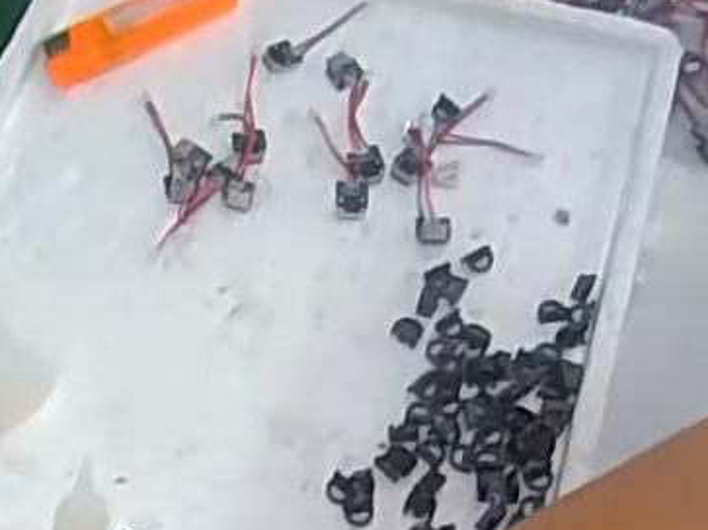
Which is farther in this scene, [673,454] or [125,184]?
[125,184]

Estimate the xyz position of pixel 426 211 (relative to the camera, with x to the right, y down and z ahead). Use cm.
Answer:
(2.6, -1.9, 43.3)

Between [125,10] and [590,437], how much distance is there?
9.60 inches

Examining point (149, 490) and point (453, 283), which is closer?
point (149, 490)

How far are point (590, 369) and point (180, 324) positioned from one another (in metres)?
0.143

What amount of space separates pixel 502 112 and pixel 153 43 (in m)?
0.140

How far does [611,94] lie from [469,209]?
75 millimetres

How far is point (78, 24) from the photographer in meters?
0.462

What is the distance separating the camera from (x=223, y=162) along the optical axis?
1.443ft

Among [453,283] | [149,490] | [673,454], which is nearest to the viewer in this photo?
[673,454]

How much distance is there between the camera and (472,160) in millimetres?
443

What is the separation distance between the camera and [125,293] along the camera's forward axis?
41.4 centimetres

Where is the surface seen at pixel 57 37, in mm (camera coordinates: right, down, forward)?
(-117, -90, 459)

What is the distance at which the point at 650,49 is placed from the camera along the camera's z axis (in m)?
0.463

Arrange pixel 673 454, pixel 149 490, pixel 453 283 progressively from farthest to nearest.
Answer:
pixel 453 283, pixel 149 490, pixel 673 454

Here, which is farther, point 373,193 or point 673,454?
point 373,193

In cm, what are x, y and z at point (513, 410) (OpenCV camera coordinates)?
(5.3, 4.9, 39.2)

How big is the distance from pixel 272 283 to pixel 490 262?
0.079 metres

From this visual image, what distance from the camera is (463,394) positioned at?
1.294 feet

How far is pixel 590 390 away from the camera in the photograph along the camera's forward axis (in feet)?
1.293

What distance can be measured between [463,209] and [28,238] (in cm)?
16.1

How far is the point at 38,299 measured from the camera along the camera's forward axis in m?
0.408

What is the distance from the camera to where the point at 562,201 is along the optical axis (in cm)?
43.8
